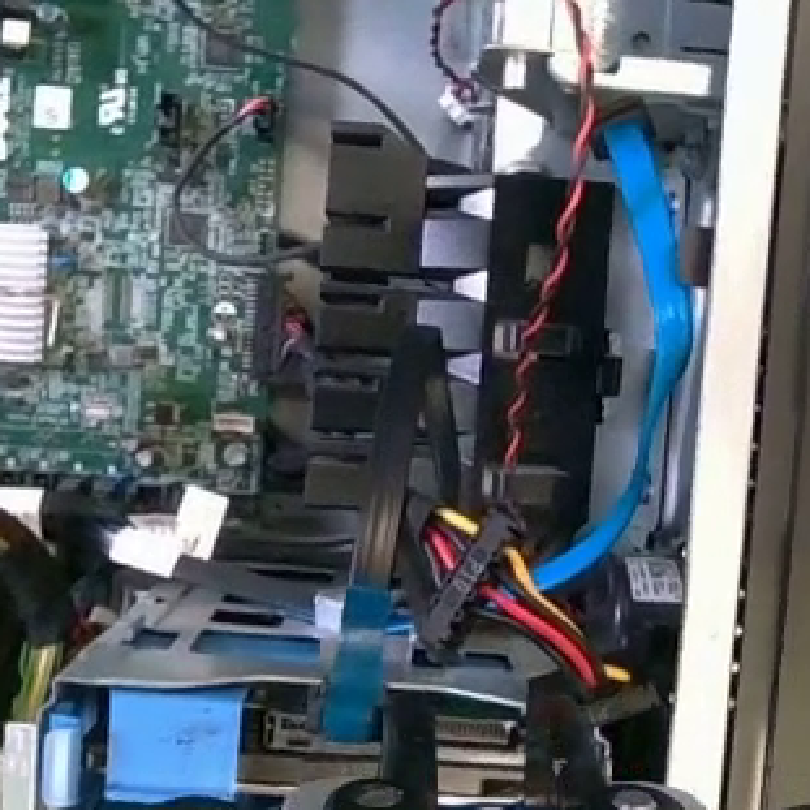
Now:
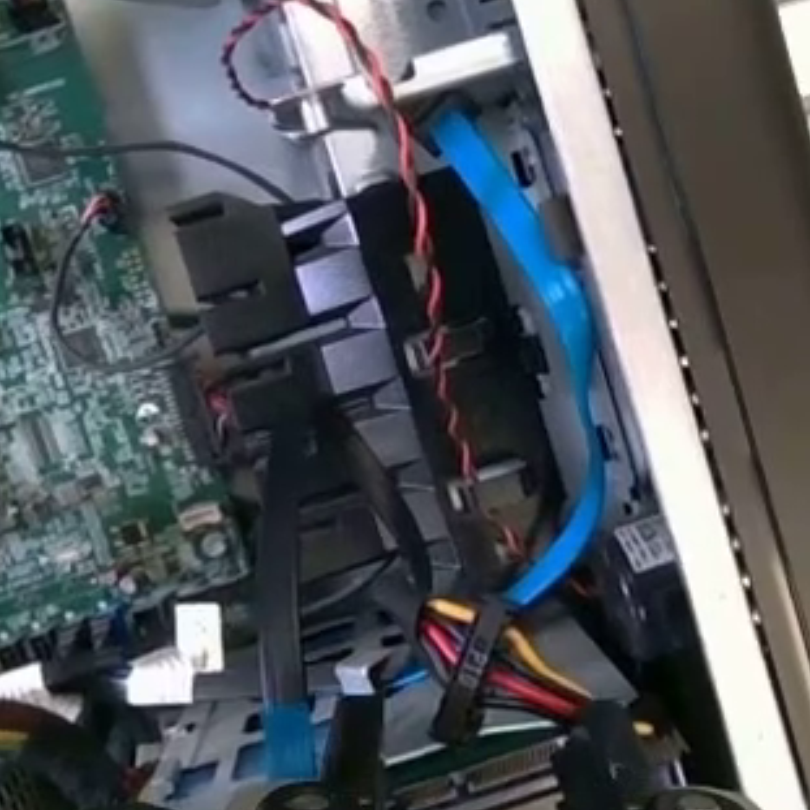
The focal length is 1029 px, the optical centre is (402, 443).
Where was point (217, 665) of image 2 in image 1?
[204, 554]
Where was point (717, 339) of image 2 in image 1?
[796, 399]
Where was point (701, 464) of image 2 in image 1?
[739, 506]
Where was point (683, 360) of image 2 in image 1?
[758, 406]
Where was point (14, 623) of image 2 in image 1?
[24, 454]
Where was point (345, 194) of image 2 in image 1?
[496, 169]
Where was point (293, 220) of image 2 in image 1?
[439, 176]
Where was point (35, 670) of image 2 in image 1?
[36, 494]
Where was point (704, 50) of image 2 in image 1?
out of view
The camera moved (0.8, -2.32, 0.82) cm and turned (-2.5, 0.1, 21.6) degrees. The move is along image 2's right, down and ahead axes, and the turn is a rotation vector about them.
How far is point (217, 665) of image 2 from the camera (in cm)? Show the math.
Match in image 1: (204, 554)
Lens distortion: small
Corrected for the turn = (204, 554) rotated by (2.5, -0.1, -21.6) degrees = (249, 575)
Parallax in y = 575 − 665 = -90 px
Pixels from centre = 575 − 443 = 132 px
Depth = (focal length × move down − pixels from centre × move ahead) / parallax = (1029 × (-2.32) − 132 × 0.82) / (-90) = (-2387.28 − 108.24) / (-90) = -2495.52 / (-90) = 27.7 cm
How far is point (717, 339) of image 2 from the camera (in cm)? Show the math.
Match in image 1: (796, 399)
Lens distortion: small
Corrected for the turn = (796, 399) rotated by (2.5, -0.1, -21.6) degrees = (744, 212)
Parallax in y = 212 − 339 = -127 px
Pixels from centre = 212 − 443 = -231 px
Depth = (focal length × move down − pixels from centre × move ahead) / parallax = (1029 × (-2.32) − (-231) × 0.82) / (-127) = (-2387.28 − (-189.42)) / (-127) = -2197.86 / (-127) = 17.3 cm
